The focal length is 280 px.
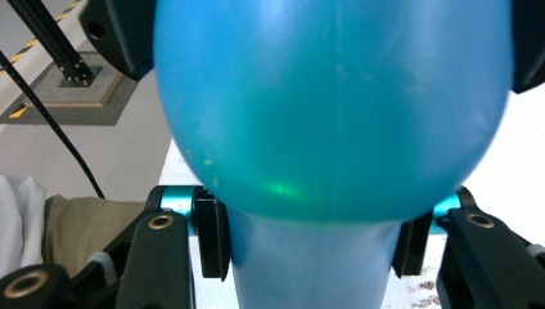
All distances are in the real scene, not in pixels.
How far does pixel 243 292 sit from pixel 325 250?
43mm

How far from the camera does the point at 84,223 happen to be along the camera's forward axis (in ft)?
1.245

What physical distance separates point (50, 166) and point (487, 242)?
1.551 m

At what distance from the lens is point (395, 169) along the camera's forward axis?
47 mm

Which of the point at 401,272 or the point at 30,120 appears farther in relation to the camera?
the point at 30,120

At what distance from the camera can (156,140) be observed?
50.23 inches

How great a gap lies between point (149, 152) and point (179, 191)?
125.6 centimetres

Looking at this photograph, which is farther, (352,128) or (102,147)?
(102,147)

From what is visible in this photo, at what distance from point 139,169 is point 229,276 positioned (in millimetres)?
1086

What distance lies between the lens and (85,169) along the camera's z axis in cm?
52.0

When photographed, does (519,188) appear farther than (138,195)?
No

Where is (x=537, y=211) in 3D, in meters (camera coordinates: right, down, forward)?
(0.236, 0.051, 0.246)

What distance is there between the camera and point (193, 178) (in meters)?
0.290

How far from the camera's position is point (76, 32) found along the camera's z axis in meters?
1.912

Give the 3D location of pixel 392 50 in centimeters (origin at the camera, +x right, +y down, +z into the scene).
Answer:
(1.8, -1.5, 4.1)

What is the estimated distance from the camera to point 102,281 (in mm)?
64

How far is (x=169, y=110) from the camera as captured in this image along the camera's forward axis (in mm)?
53

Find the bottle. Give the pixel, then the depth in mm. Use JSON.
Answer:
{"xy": [328, 102], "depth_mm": 43}
